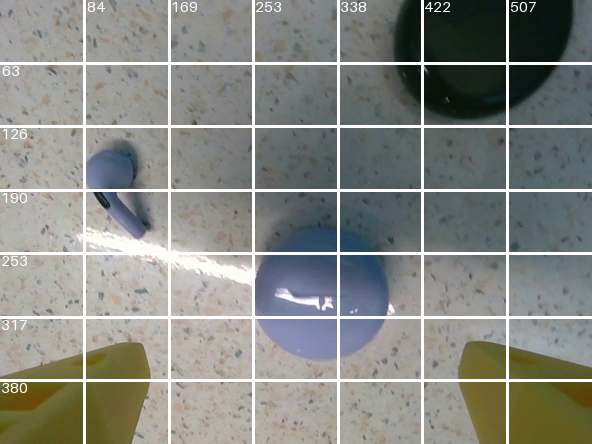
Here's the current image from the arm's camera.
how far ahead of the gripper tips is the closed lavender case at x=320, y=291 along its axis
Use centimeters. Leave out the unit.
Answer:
3.5
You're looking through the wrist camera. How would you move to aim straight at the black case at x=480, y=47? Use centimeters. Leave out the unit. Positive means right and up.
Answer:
(+5.1, +7.3)
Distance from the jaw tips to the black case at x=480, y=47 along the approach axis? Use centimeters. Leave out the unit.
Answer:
4.8
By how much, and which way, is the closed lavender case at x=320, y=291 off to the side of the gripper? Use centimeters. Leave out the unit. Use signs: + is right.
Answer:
+0.6
